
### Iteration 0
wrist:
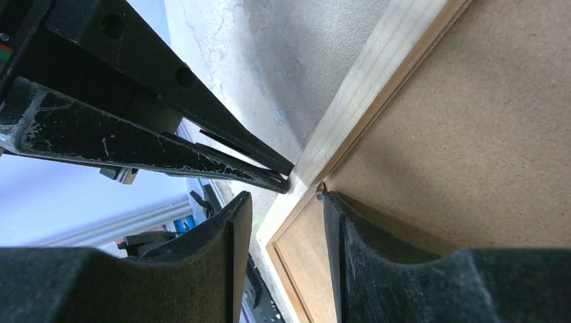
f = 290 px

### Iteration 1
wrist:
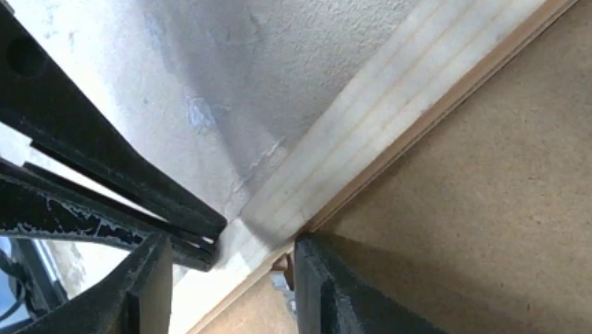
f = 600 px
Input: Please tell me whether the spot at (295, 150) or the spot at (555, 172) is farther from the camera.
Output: The spot at (295, 150).
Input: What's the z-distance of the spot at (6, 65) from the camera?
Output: Roughly 116 millimeters.
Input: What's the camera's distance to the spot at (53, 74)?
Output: Roughly 125 millimeters.
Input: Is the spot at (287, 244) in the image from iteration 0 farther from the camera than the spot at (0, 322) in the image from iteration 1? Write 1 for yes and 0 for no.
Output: 0
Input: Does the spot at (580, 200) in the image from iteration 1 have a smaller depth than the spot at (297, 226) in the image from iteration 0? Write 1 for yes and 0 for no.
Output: 1
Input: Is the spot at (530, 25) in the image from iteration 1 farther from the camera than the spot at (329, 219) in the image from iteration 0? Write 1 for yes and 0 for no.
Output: 0
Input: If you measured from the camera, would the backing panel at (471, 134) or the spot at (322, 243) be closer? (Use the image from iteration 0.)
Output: The backing panel at (471, 134).
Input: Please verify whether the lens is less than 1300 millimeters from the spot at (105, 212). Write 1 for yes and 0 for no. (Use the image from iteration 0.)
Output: 1
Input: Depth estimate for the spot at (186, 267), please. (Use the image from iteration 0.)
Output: Roughly 55 millimeters.
